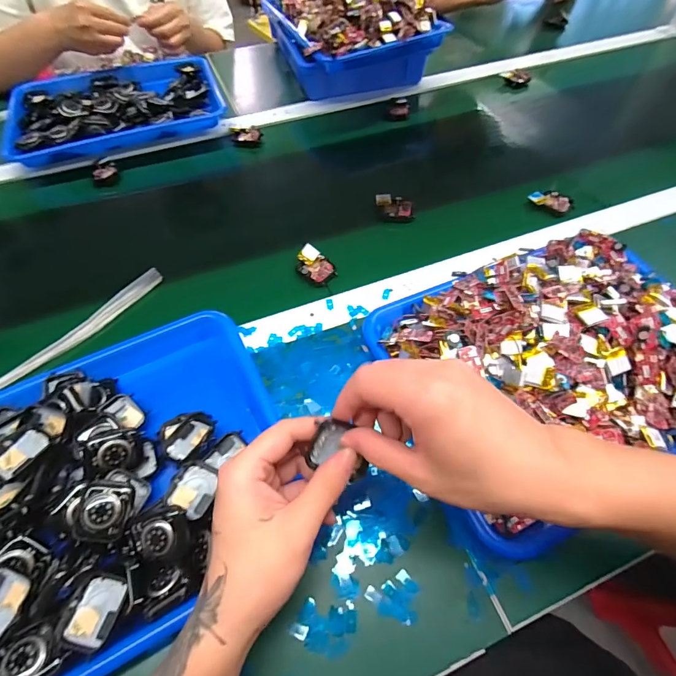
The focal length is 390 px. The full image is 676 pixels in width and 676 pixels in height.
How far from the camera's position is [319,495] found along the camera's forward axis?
236 mm

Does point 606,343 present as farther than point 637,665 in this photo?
No

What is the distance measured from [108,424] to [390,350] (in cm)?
26.5

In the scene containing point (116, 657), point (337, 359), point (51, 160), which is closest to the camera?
point (116, 657)

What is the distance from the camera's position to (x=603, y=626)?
839mm

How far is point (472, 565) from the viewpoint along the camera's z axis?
307 millimetres

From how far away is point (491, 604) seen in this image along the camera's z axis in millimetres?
293

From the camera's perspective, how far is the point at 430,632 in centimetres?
28.5

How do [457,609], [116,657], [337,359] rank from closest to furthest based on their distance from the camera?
1. [116,657]
2. [457,609]
3. [337,359]

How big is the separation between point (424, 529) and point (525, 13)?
147.6 cm

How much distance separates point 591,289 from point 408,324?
0.18 metres

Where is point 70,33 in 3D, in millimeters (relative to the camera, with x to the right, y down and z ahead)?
(-423, -482, 611)

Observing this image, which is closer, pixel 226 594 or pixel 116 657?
pixel 226 594

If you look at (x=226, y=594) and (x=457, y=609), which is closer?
(x=226, y=594)

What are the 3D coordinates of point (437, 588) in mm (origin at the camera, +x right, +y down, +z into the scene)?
(77, 195, 301)

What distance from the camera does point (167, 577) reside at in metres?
0.28

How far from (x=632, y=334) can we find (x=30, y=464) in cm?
50.2

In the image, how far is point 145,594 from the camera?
272 mm

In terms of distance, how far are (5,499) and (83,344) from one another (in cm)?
18.0

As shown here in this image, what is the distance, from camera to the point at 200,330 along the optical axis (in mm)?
402

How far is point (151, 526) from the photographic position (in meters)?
0.29

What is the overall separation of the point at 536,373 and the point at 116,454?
1.174 ft

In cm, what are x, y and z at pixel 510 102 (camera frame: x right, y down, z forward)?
(33.0, -45.0, 73.7)
